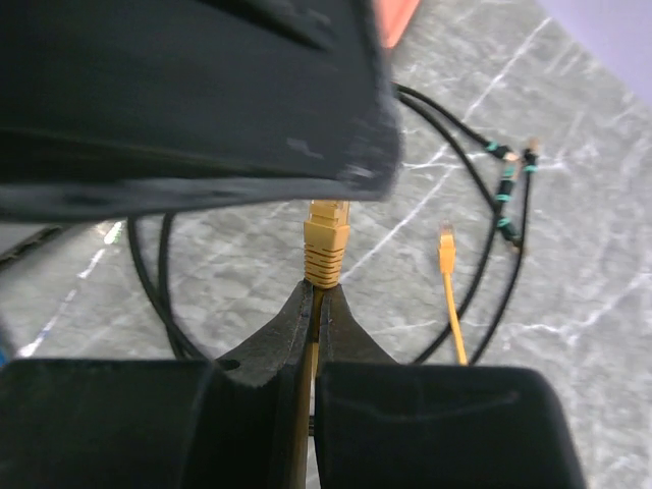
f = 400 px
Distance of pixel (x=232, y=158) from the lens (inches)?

2.3 in

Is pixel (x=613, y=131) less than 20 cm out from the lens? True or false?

false

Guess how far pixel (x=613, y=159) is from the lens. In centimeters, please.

50.4 cm

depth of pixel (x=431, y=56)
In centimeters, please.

41.5 cm

